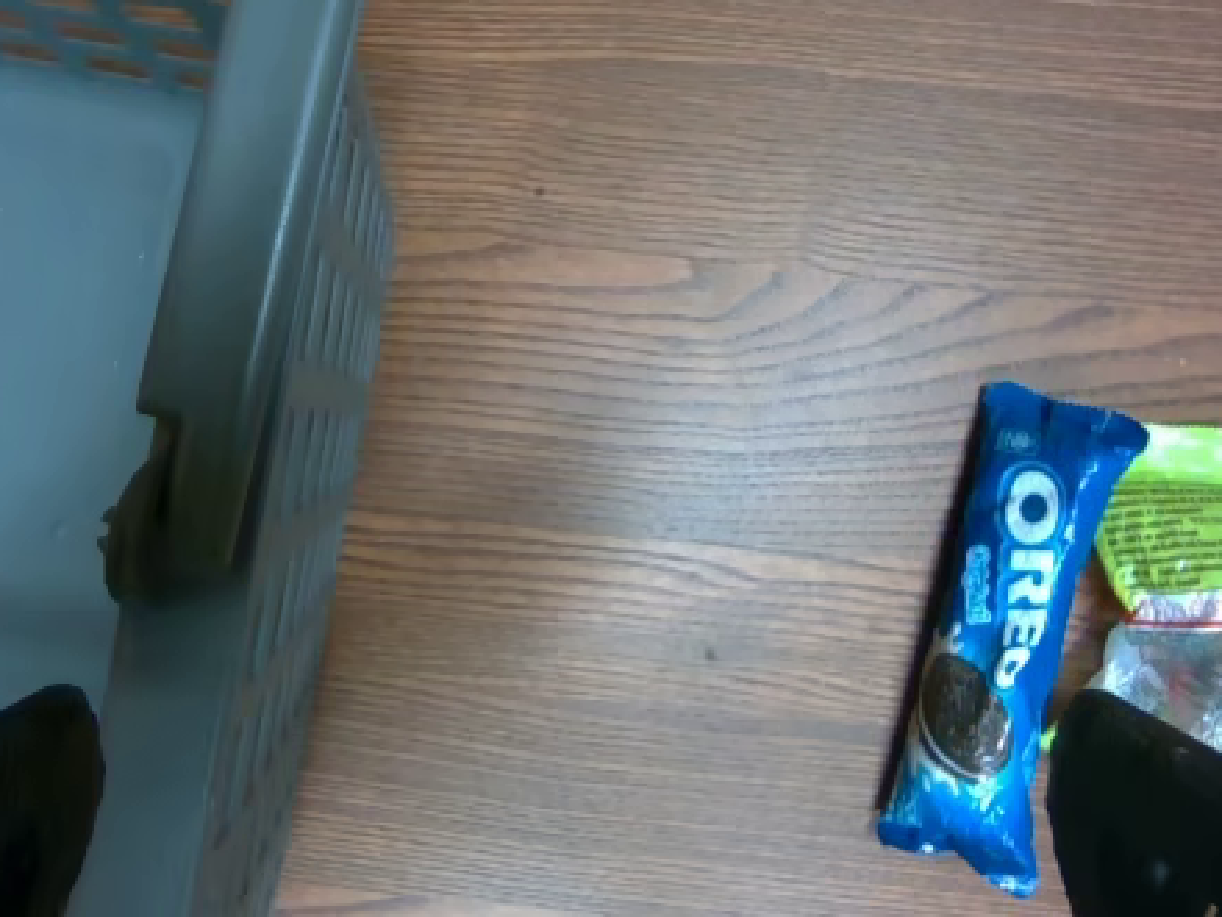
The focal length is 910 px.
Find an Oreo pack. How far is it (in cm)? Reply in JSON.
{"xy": [1062, 448], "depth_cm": 35.8}
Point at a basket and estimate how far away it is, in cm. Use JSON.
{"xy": [31, 207], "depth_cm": 37.0}
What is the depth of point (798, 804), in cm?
38.8
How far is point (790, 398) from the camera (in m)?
0.39
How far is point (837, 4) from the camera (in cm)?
39.9
